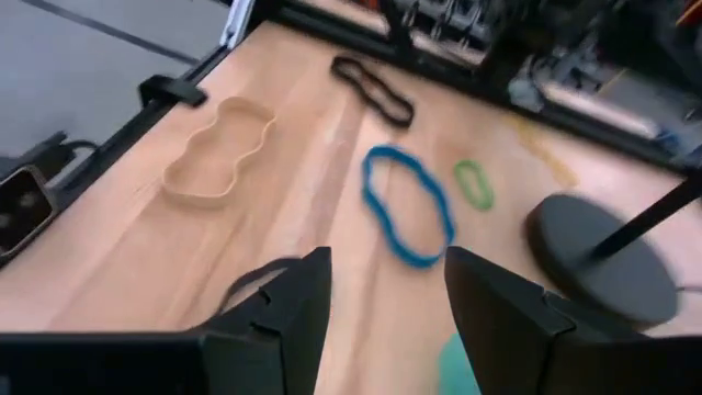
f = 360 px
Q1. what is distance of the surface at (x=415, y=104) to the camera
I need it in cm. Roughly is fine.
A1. 49

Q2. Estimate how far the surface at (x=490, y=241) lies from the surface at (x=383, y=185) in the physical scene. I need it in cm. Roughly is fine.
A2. 12

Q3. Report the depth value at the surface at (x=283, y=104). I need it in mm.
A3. 401

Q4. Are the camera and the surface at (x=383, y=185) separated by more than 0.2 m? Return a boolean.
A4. true

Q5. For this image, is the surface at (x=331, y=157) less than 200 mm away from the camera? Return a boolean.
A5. false

